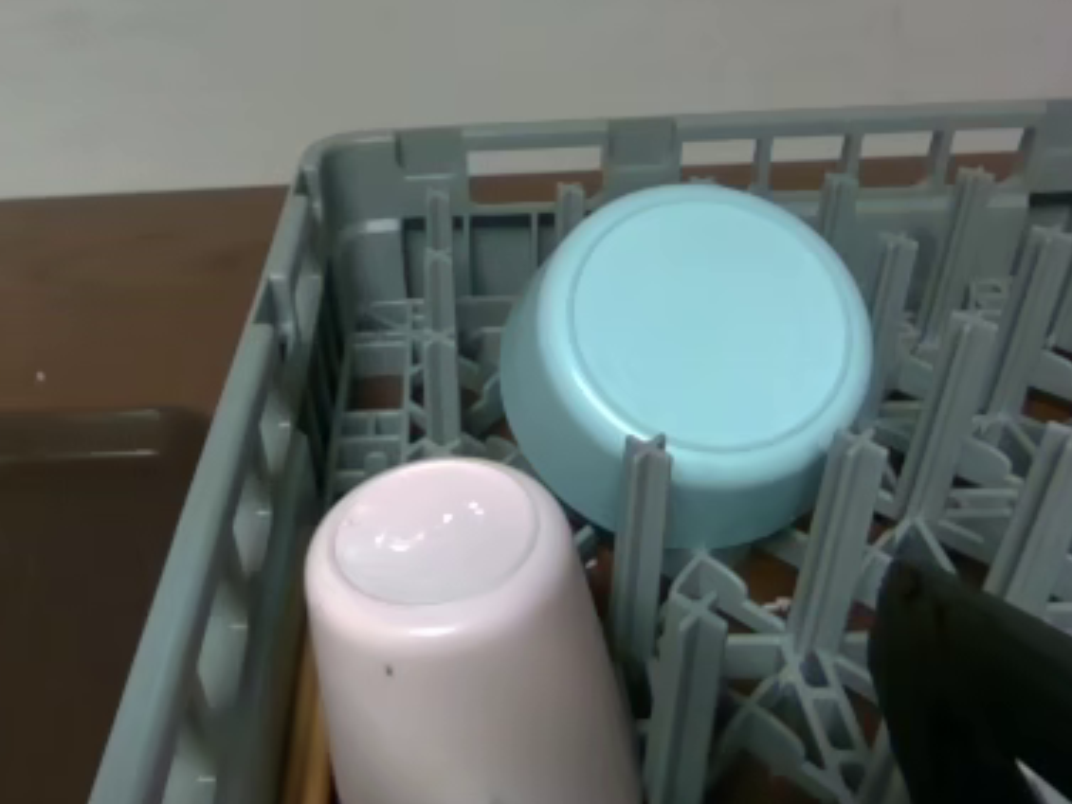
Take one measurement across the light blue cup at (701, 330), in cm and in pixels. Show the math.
True span ≈ 10.9 cm
Edge pixels: (601, 524), (767, 203)
Apparent span = sqrt((767 - 601)^2 + (524 - 203)^2) = 361 px
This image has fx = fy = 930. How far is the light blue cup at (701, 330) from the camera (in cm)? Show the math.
Distance = focal length * true span / apparent span = 930 * 10.9 / 361 = 28.1 cm
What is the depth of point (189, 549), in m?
0.198
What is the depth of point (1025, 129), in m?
0.405
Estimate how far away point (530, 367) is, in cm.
27.8
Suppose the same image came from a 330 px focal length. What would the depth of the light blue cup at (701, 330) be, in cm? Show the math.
Distance = focal length * true span / apparent span = 330 * 10.9 / 361 = 10.0 cm
